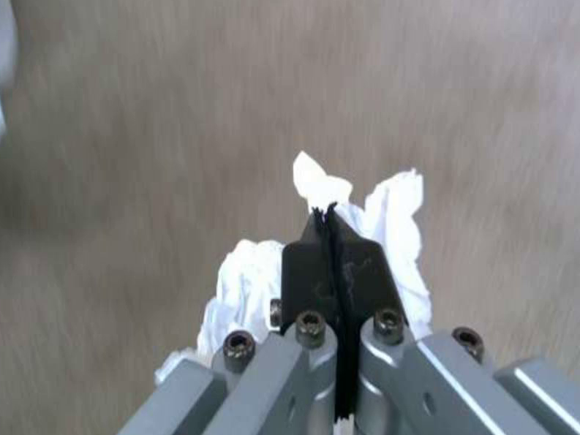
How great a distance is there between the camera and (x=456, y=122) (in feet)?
1.487

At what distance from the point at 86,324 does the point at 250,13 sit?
14.65 inches

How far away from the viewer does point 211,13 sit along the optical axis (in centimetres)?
50.7

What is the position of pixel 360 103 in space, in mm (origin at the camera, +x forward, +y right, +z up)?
(464, 92, 110)

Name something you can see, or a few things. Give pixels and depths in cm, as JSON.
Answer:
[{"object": "crumpled white tissue", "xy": [398, 221], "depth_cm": 13.9}]

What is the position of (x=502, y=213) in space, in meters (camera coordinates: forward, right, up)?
(0.405, 0.244, 0.003)

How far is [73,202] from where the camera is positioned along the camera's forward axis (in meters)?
0.388

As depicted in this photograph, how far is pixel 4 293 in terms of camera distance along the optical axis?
0.356 metres

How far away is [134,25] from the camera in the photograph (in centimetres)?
47.9

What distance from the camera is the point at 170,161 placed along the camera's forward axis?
1.390 feet

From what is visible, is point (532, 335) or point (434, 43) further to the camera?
point (434, 43)

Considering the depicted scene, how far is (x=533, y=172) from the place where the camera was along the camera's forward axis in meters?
0.426

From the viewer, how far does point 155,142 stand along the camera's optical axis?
42.6 centimetres

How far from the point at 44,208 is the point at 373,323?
0.407 metres

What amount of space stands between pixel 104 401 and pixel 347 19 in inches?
18.49

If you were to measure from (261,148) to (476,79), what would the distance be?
30.0cm
